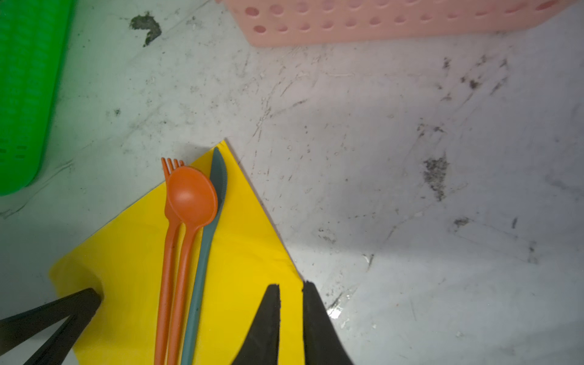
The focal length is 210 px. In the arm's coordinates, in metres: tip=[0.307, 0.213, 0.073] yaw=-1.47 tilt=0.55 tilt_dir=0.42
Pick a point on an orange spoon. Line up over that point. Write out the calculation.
Orange spoon: pixel (192, 195)
Spot straight below the gripper: (301, 255)
Gap right in the image ~ -0.076 m
Gap up in the image ~ 0.041 m
Image right, in the arm's axes = (cos(yaw), sin(yaw)) = (cos(-1.47), sin(-1.47)) = (0.101, -0.995)
Image up, in the arm's axes = (-sin(yaw), cos(yaw)) = (0.995, 0.101)
Move = gap right * image right + gap up * image up = -0.076 * (0.101, -0.995) + 0.041 * (0.995, 0.101) = (0.033, 0.080) m
Goal = tip + move = (0.307, 0.213) + (0.033, 0.080) = (0.340, 0.293) m
Distance to move = sqrt(0.033**2 + 0.080**2) = 0.087 m
Lined up already (within 0.02 m)? 0.087 >= 0.02, so no
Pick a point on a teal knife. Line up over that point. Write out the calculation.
Teal knife: pixel (205, 253)
Spot straight below the gripper: (301, 255)
Gap right in the image ~ -0.074 m
Gap up in the image ~ -0.001 m
Image right, in the arm's axes = (cos(yaw), sin(yaw)) = (cos(-1.47), sin(-1.47)) = (0.101, -0.995)
Image up, in the arm's axes = (-sin(yaw), cos(yaw)) = (0.995, 0.101)
Move = gap right * image right + gap up * image up = -0.074 * (0.101, -0.995) + (-0.001) * (0.995, 0.101) = (-0.008, 0.074) m
Goal = tip + move = (0.307, 0.213) + (-0.008, 0.074) = (0.299, 0.287) m
Distance to move = sqrt((-0.008)**2 + 0.074**2) = 0.074 m
Lined up already (within 0.02 m)? 0.074 >= 0.02, so no
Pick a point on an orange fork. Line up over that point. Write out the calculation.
Orange fork: pixel (169, 240)
Spot straight below the gripper: (301, 255)
Gap right in the image ~ -0.104 m
Gap up in the image ~ 0.008 m
Image right, in the arm's axes = (cos(yaw), sin(yaw)) = (cos(-1.47), sin(-1.47)) = (0.101, -0.995)
Image up, in the arm's axes = (-sin(yaw), cos(yaw)) = (0.995, 0.101)
Move = gap right * image right + gap up * image up = -0.104 * (0.101, -0.995) + 0.008 * (0.995, 0.101) = (-0.003, 0.104) m
Goal = tip + move = (0.307, 0.213) + (-0.003, 0.104) = (0.304, 0.317) m
Distance to move = sqrt((-0.003)**2 + 0.104**2) = 0.104 m
Lined up already (within 0.02 m)? 0.104 >= 0.02, so no
